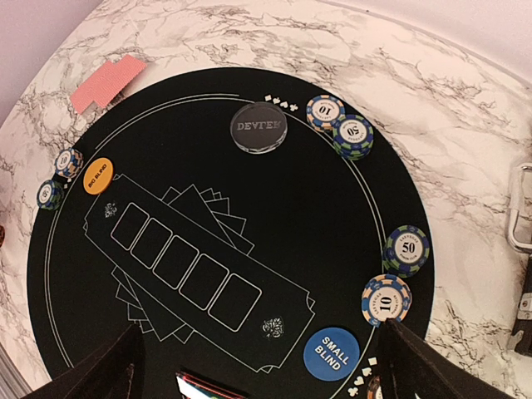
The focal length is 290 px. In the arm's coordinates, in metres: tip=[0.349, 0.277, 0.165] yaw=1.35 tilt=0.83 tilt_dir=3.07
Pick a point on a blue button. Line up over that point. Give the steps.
Blue button: pixel (331, 355)
Where the gripper would land: (289, 318)
Offset right in the image ≈ 0.035 m
Offset up in the image ≈ -0.035 m
Image right, in the arm's axes = (cos(yaw), sin(yaw)) = (cos(1.35), sin(1.35)) = (0.219, 0.976)
Image up, in the arm's axes = (-sin(yaw), cos(yaw)) = (-0.976, 0.219)
Move = offset right × image right + offset up × image up = 0.035 × (0.219, 0.976) + (-0.035) × (-0.976, 0.219) = (0.042, 0.026) m
Goal = tip + move = (0.349, 0.277) + (0.042, 0.026) = (0.391, 0.303) m
Distance to move = √(0.042² + 0.026²) = 0.049 m
Lined up before moving (within 0.02 m)? 0.049 ≥ 0.02, so no
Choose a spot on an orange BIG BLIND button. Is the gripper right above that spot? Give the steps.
Orange BIG BLIND button: pixel (100, 170)
Where the gripper would land: (289, 318)
Offset right in the image ≈ -0.223 m
Offset up in the image ≈ 0.162 m
Image right, in the arm's axes = (cos(yaw), sin(yaw)) = (cos(1.35), sin(1.35)) = (0.219, 0.976)
Image up, in the arm's axes = (-sin(yaw), cos(yaw)) = (-0.976, 0.219)
Move = offset right × image right + offset up × image up = -0.223 × (0.219, 0.976) + 0.162 × (-0.976, 0.219) = (-0.207, -0.182) m
Goal = tip + move = (0.349, 0.277) + (-0.207, -0.182) = (0.142, 0.095) m
Distance to move = √((-0.207)² + (-0.182)²) = 0.276 m
Lined up (within 0.02 m)? 0.276 ≥ 0.02, so no
